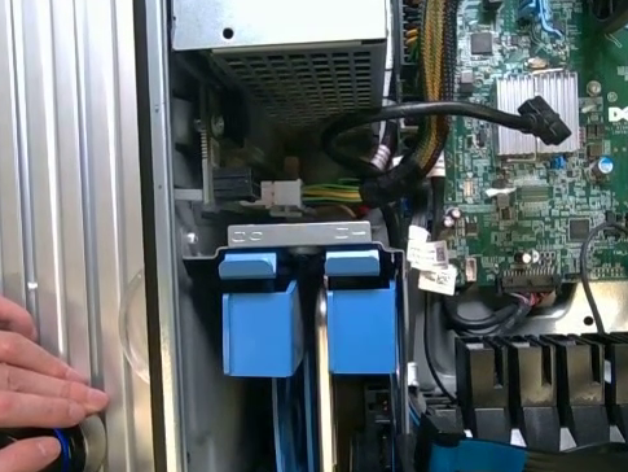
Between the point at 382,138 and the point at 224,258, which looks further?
the point at 382,138

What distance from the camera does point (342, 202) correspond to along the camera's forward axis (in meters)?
0.223

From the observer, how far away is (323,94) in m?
0.192

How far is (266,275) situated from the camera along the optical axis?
0.154 meters

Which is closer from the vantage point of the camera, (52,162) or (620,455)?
(620,455)

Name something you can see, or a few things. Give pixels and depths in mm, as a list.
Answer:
- ribbed grey panel (51, 135): 339 mm
- round knob (74, 453): 308 mm
- disk (361, 323): 155 mm

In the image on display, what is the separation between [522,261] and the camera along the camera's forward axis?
27.9 centimetres

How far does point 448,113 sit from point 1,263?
0.299 m

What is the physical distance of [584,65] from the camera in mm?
278

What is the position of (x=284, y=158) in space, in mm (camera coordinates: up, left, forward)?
(41, 15, 277)

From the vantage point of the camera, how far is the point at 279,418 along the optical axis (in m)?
0.182

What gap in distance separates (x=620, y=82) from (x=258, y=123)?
20.9 cm

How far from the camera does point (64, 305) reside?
337mm

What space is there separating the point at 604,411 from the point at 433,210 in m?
0.114

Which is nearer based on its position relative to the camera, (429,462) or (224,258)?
(429,462)

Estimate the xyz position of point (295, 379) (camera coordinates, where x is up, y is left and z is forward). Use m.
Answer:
(-0.051, 0.006, 0.180)

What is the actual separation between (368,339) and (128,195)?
231mm

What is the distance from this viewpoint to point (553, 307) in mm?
291
